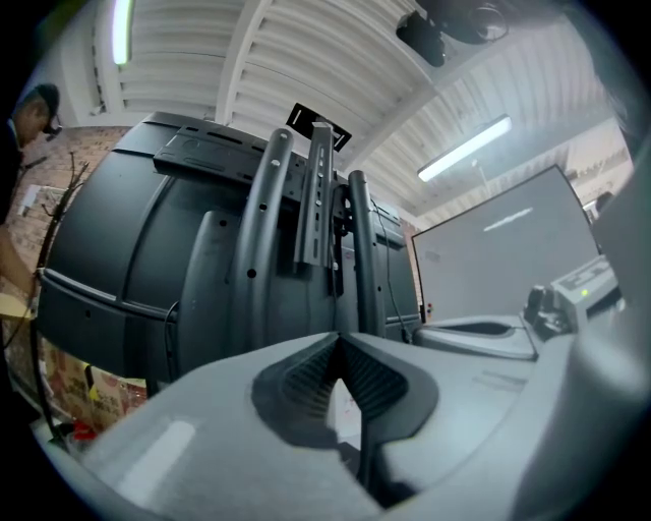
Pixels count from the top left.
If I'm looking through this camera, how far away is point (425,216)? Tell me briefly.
Point (425,216) lies at roughly 9.0 ft from the camera.

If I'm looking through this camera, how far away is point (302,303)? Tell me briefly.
Point (302,303) lies at roughly 0.9 ft from the camera.

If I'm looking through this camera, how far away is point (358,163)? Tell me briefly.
Point (358,163) lies at roughly 5.1 ft from the camera.

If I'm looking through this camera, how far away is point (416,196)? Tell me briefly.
Point (416,196) lies at roughly 7.5 ft from the camera.

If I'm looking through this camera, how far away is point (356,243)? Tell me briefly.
Point (356,243) lies at roughly 1.0 ft from the camera.

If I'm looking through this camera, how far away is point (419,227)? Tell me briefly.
Point (419,227) lies at roughly 8.4 ft from the camera.

